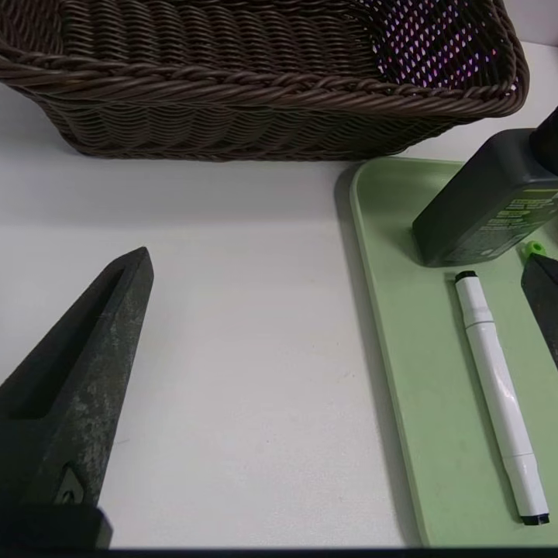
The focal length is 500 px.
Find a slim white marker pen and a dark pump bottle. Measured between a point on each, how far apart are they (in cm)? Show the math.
Slim white marker pen: at (478, 320), depth ≈ 31.5 cm
Dark pump bottle: at (533, 169), depth ≈ 25.3 cm
Offset in the image plane ≈ 8.2 cm
Depth offset = 31.5 - 25.3 = 6.2 cm
Distance = sqrt(offset in the image plane^2 + depth offset^2) = sqrt(8.2^2 + 6.2^2) = 10.3 cm
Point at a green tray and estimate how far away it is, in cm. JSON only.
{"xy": [461, 489], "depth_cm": 27.9}
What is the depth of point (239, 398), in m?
0.270
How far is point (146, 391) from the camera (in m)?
0.259
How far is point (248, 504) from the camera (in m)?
0.249
